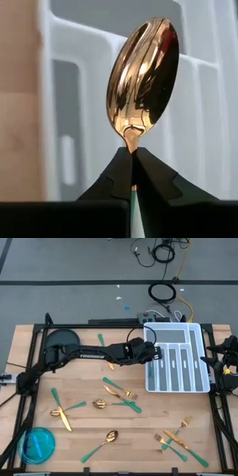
the spot at (44, 207) depth estimate - 3.4cm
the spot at (3, 175) depth estimate - 15.2cm
the spot at (181, 135) depth estimate - 26.6cm
